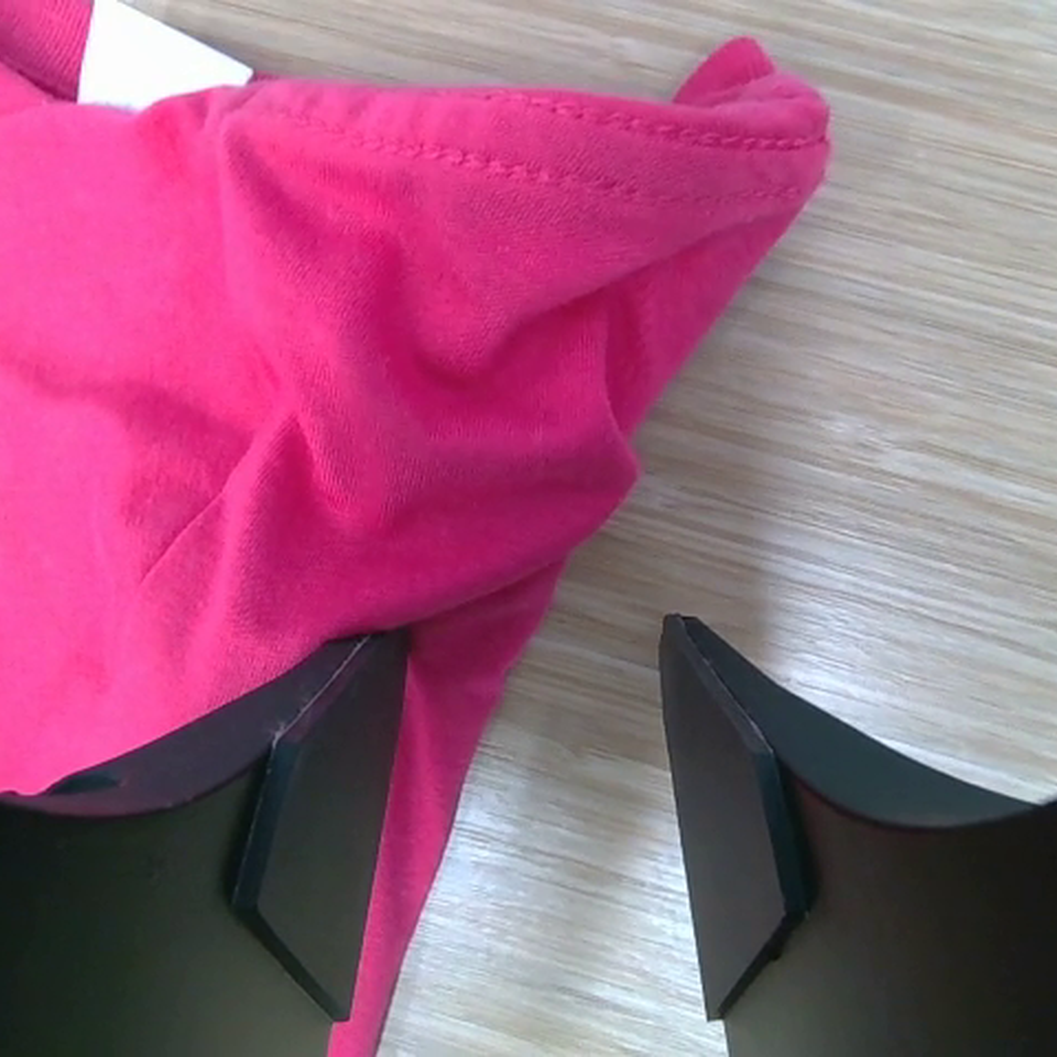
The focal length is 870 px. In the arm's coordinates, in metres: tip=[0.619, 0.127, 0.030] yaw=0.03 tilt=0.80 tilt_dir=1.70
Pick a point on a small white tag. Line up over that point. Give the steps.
Small white tag: at (139, 64)
Going straight down, the gripper lands at: (528, 629)
Offset right in the picture ≈ -0.067 m
Offset up in the picture ≈ 0.096 m
Picture right, in the arm's axes = (cos(yaw), sin(yaw)) = (cos(0.03), sin(0.03)) = (1.000, 0.030)
Picture up, in the arm's axes = (-sin(yaw), cos(yaw)) = (-0.030, 1.000)
Move = offset right × picture right + offset up × picture up = -0.067 × (1.000, 0.030) + 0.096 × (-0.030, 1.000) = (-0.070, 0.094) m
Target = tip + move = (0.619, 0.127) + (-0.070, 0.094) = (0.549, 0.221) m
Distance to move = √((-0.070)² + 0.094²) = 0.117 m
Lined up to begin with (within 0.02 m)? 0.117 ≥ 0.02, so no
